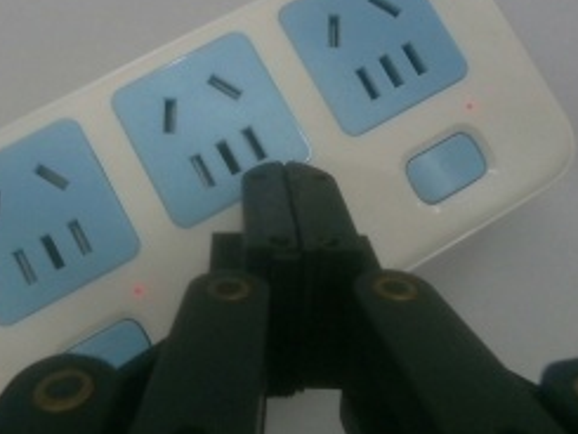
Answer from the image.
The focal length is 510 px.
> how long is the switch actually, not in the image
1.8cm or so.
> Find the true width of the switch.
Something like 1.1cm.
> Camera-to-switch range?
Roughly 11.5cm.
